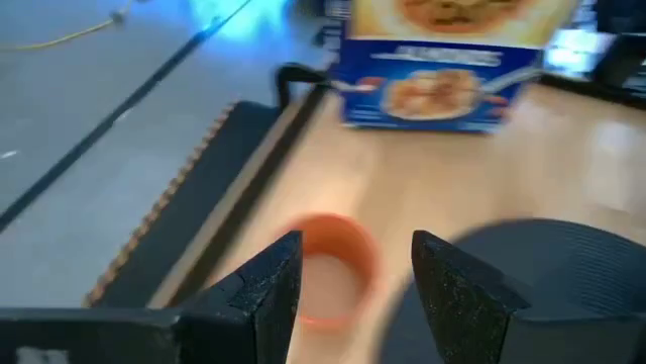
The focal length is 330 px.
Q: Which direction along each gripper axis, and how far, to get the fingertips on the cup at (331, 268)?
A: left 5 mm; down 133 mm; forward 182 mm
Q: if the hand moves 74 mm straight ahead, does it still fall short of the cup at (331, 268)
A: yes
